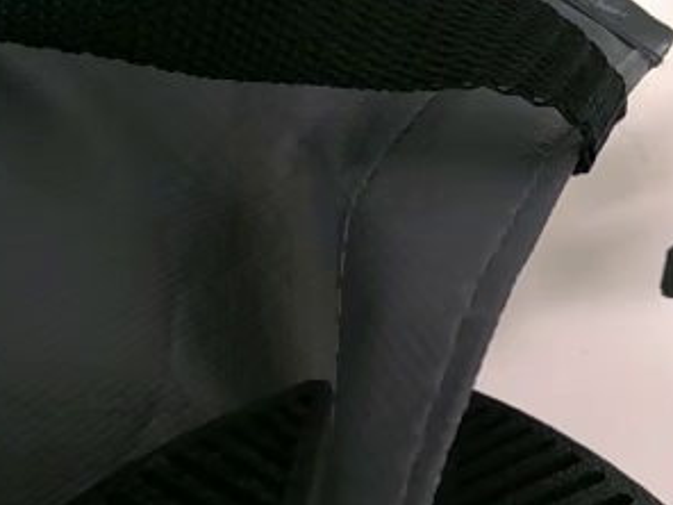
Work out how far point (594, 201) is from the camera's viewpoint.
A) 268 mm B) 155 mm C) 90 mm D) 463 mm
D) 463 mm

Please tell me the depth of point (626, 346) as seen from the camera.
A) 748 mm B) 274 mm C) 453 mm
C) 453 mm

Distance of point (537, 317) from the lens?
A) 848 mm B) 423 mm
B) 423 mm

From the camera, how far is point (571, 201)?
A) 3310 mm B) 880 mm C) 454 mm D) 1706 mm
C) 454 mm

